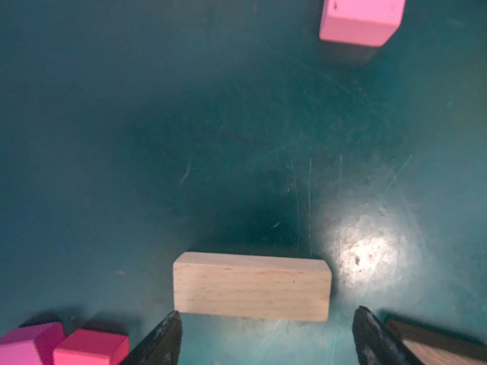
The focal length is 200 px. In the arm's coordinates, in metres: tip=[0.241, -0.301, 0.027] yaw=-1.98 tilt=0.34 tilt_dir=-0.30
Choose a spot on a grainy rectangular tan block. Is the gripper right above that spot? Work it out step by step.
Grainy rectangular tan block: at (256, 286)
Spot straight below the gripper: (265, 311)
Error right in the picture ≈ -0.004 m
Error up in the picture ≈ 0.011 m
Picture right, in the arm's axes = (cos(yaw), sin(yaw)) = (cos(-1.98), sin(-1.98)) = (-0.398, -0.917)
Picture up, in the arm's axes = (-sin(yaw), cos(yaw)) = (0.917, -0.398)
Move = error right × picture right + error up × picture up = -0.004 × (-0.398, -0.917) + 0.011 × (0.917, -0.398) = (0.012, -0.001) m
Goal = tip + move = (0.241, -0.301) + (0.012, -0.001) = (0.253, -0.302) m
Distance to move = √(0.012² + (-0.001)²) = 0.012 m
Lined up (within 0.02 m)? 0.012 < 0.02, so yes
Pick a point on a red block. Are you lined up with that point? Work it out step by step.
Red block: at (90, 347)
Spot straight below the gripper: (265, 311)
Error right in the picture ≈ -0.095 m
Error up in the picture ≈ -0.027 m
Picture right, in the arm's axes = (cos(yaw), sin(yaw)) = (cos(-1.98), sin(-1.98)) = (-0.398, -0.917)
Picture up, in the arm's axes = (-sin(yaw), cos(yaw)) = (0.917, -0.398)
Move = error right × picture right + error up × picture up = -0.095 × (-0.398, -0.917) + (-0.027) × (0.917, -0.398) = (0.013, 0.098) m
Goal = tip + move = (0.241, -0.301) + (0.013, 0.098) = (0.254, -0.203) m
Distance to move = √(0.013² + 0.098²) = 0.099 m
Lined up (within 0.02 m)? 0.099 ≥ 0.02, so no
